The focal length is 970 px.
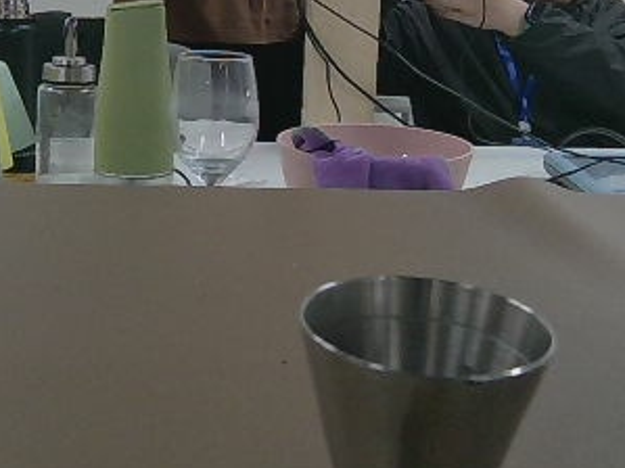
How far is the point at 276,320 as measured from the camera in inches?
19.36

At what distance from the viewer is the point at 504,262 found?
597 millimetres

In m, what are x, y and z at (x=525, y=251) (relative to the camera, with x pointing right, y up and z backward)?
(0.135, -0.011, -0.622)

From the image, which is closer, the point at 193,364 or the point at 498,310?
the point at 498,310

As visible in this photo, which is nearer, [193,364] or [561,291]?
[193,364]

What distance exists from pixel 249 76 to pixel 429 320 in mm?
619

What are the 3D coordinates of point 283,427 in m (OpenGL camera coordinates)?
(-0.012, -0.075, -0.390)

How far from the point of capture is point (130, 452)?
1.199ft

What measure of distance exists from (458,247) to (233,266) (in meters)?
0.15

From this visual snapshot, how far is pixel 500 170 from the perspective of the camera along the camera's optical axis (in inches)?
51.73

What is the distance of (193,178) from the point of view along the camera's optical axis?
855 millimetres

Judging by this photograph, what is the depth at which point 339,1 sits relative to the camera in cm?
130.1

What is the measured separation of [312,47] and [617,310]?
2.819 ft

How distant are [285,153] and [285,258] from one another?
1.201 ft

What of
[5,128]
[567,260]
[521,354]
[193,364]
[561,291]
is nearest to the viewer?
[521,354]

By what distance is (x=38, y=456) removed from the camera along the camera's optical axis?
0.36m

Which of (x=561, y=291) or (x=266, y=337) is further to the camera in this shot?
(x=561, y=291)

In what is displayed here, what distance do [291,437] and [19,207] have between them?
35.1 cm

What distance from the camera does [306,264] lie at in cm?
57.9

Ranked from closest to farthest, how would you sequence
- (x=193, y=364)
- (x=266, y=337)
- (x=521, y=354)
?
(x=521, y=354) < (x=193, y=364) < (x=266, y=337)

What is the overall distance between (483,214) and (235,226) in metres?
0.18

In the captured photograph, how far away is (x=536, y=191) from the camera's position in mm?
743

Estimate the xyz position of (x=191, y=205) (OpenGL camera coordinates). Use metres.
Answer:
(-0.086, 0.020, -0.686)
